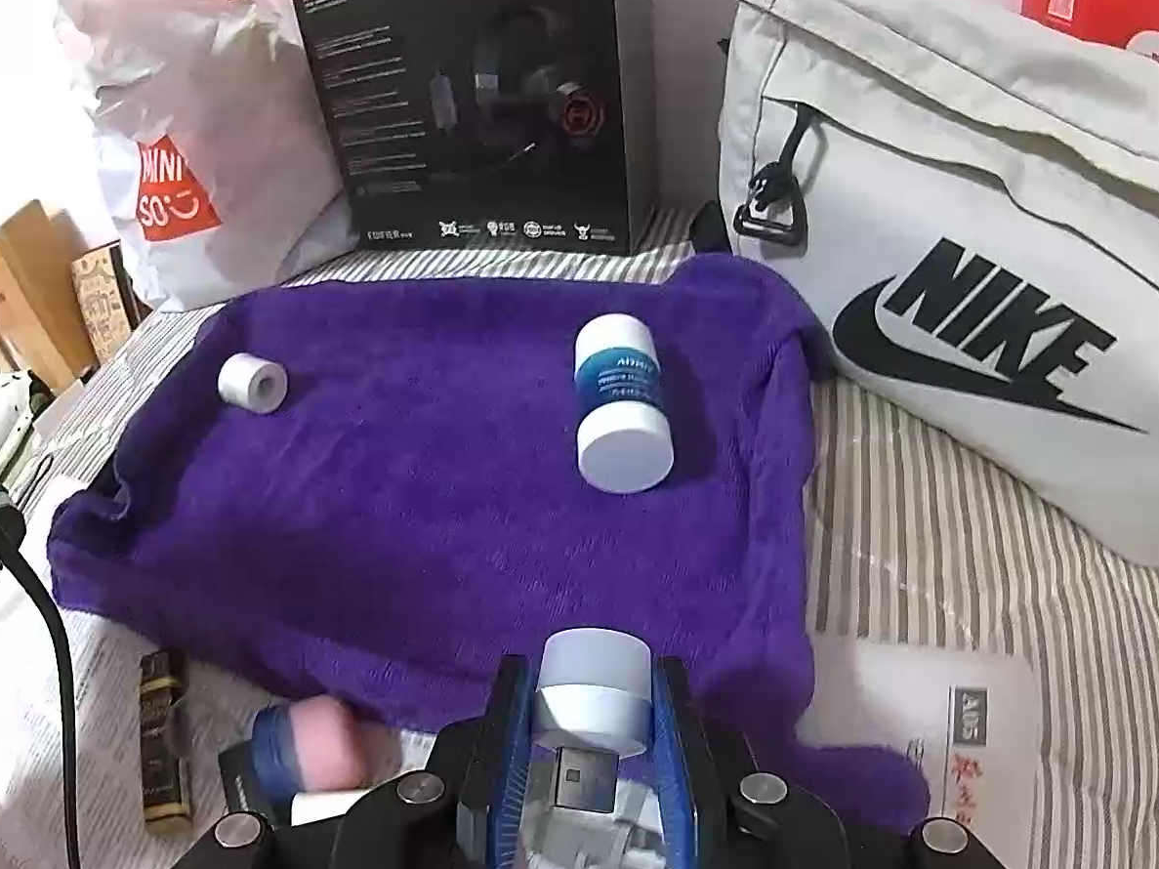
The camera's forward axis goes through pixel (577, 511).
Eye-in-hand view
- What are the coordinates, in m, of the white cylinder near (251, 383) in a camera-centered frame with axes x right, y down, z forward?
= (-0.179, -0.073, 0.274)
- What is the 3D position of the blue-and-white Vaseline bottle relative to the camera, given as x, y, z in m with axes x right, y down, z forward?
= (0.012, -0.030, 0.212)
